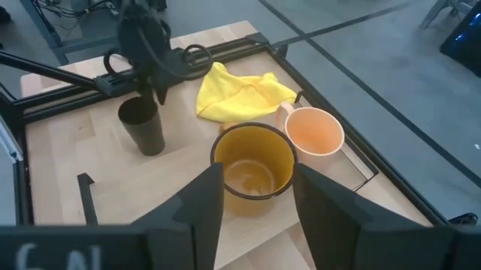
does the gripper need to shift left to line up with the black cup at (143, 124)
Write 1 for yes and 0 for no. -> 1
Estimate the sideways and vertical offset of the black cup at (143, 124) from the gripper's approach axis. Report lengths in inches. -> The gripper should go 7.9 inches left and 3.6 inches down.
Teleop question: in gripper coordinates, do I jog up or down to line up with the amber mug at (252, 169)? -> You'd move down.
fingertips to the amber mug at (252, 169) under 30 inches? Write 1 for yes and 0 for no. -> 1
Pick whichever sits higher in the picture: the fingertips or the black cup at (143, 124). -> The black cup at (143, 124) is higher in the picture.
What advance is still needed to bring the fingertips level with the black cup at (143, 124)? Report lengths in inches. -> Roughly 14.0 inches ahead of the tips.
